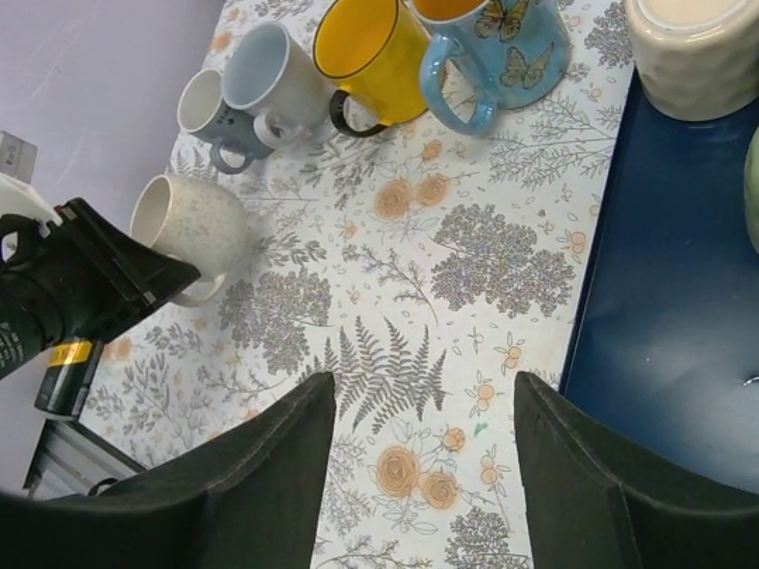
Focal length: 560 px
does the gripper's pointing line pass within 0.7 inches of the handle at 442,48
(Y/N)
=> N
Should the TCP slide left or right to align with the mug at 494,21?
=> Right!
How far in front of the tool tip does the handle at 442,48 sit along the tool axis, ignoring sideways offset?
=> Looks like 29.9 centimetres.
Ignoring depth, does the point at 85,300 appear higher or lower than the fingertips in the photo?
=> The point at 85,300 is higher in the photo.
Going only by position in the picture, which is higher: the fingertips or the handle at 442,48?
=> The handle at 442,48 is higher in the picture.
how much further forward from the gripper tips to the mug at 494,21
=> About 29.9 centimetres along the axis.
